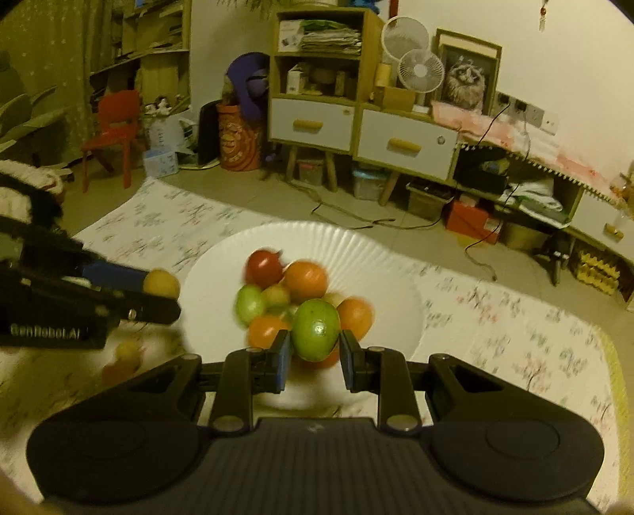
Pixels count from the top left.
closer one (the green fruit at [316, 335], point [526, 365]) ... the green fruit at [316, 335]
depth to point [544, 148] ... 773mm
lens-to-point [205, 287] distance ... 252mm
